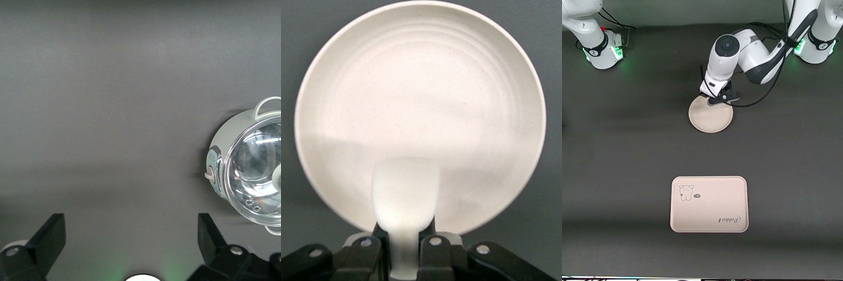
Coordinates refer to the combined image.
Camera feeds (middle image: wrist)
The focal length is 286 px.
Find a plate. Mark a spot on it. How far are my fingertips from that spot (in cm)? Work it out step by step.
Where the fingertips would meet: at (408, 233), depth ≈ 16.4 cm
Plate: at (421, 93), depth ≈ 23.7 cm
Forward = object depth − fingertip depth = 23.7 − 16.4 = 7.3 cm
Right of the fingertips ≈ 0.6 cm
Down from the fingertips ≈ -8.9 cm
Total distance = √(forward² + right² + down²) = √(7.3² + 0.6² + (-8.9)²) = 11.5 cm
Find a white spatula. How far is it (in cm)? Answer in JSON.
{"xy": [403, 204], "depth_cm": 13.9}
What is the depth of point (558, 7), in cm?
23.2
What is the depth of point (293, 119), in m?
0.241
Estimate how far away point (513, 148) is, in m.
0.248
